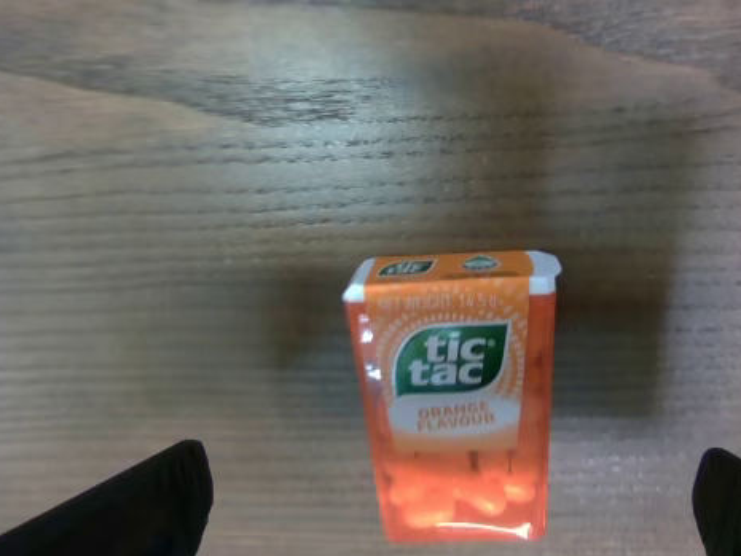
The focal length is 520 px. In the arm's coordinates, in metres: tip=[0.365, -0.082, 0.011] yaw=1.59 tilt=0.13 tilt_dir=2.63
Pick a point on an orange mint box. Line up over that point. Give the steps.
Orange mint box: pixel (453, 405)
Spot straight below the gripper: (442, 454)
Gap right in the image ≈ 0.002 m
Gap up in the image ≈ 0.011 m
Image right, in the arm's axes = (cos(yaw), sin(yaw)) = (cos(1.59), sin(1.59)) = (-0.019, 1.000)
Image up, in the arm's axes = (-sin(yaw), cos(yaw)) = (-1.000, -0.019)
Move = gap right × image right + gap up × image up = 0.002 × (-0.019, 1.000) + 0.011 × (-1.000, -0.019) = (-0.011, 0.002) m
Goal = tip + move = (0.365, -0.082) + (-0.011, 0.002) = (0.354, -0.080) m
Distance to move = √((-0.011)² + 0.002²) = 0.011 m
Lined up before the move (within 0.02 m)? 0.011 < 0.02, so yes
